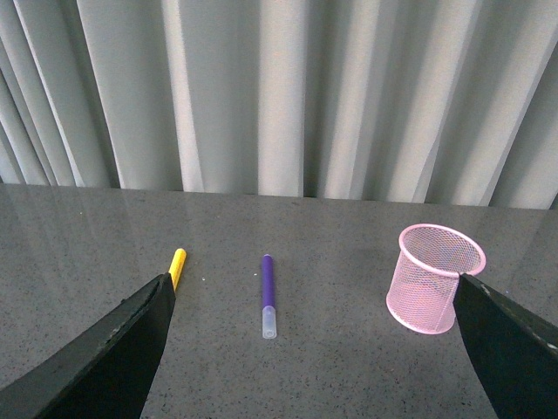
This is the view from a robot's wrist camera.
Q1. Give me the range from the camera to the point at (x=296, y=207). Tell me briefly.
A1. Maybe 64.0 cm.

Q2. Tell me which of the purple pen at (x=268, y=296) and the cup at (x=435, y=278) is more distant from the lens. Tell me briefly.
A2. The purple pen is the more distant one.

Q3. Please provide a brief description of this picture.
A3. Two dark gripper fingers extend over a speckled grey surface on which a yellow pen-like object, a purple marker and a pink mesh cup are placed, with a pale curtain in the background.

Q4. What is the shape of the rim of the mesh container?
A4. Round

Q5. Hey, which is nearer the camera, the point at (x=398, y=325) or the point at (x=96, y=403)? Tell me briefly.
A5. Looks like the point at (x=96, y=403).

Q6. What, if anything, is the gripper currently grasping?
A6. Nothing

